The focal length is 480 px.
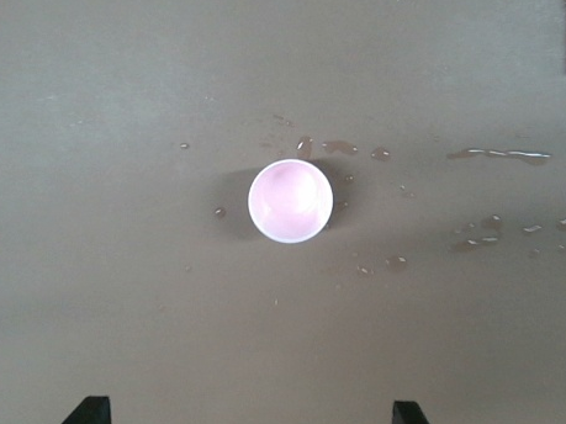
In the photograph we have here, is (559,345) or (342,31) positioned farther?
(559,345)

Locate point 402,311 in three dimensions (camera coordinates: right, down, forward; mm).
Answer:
(138, 115, 546)

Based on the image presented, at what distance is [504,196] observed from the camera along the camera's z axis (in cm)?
52.0

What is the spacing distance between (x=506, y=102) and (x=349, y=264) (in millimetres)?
235

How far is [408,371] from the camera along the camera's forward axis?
1.836 feet

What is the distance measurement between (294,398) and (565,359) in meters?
0.33

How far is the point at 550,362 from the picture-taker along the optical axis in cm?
55.5

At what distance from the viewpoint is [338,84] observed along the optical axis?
50.1 centimetres

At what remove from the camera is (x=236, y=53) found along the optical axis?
496 mm

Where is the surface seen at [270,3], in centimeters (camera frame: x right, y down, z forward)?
(-1.2, -20.6, 48.7)

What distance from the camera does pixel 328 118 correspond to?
0.51 metres

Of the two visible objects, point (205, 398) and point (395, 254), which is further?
point (205, 398)

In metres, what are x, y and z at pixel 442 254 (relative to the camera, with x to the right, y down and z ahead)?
(0.178, 0.048, 0.533)

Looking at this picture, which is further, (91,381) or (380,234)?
(91,381)

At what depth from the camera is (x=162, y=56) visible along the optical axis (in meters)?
0.50

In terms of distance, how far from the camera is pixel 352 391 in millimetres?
565

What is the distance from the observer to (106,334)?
555 millimetres

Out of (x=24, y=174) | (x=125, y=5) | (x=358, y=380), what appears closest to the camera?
(x=125, y=5)

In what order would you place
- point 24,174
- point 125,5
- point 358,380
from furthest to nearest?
point 358,380 → point 24,174 → point 125,5

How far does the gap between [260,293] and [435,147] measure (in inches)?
9.84

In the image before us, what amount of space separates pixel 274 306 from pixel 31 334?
0.957 ft

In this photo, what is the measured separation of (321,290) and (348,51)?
0.26 metres

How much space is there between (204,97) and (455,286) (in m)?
0.35
